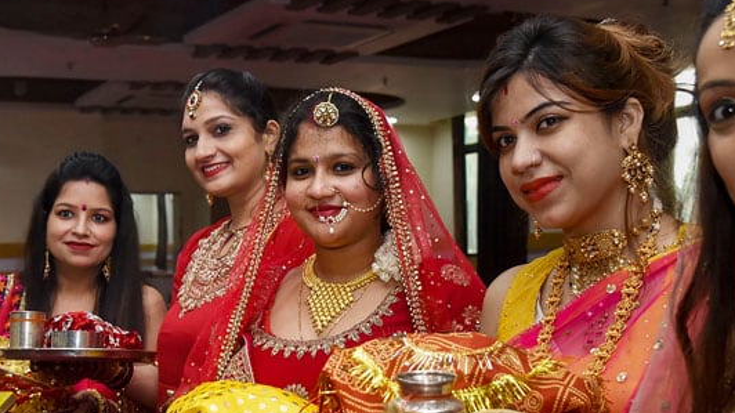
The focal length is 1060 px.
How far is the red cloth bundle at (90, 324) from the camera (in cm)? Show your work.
Opposite edges: (45, 333), (140, 336)
Physical span ≈ 24.9 cm
Span in the image = √((140 - 45)² + (336 - 333)²) = 95 px
Distance = focal length × physical span / span in the image = 1060 × 24.9 / 95 = 277.8 cm
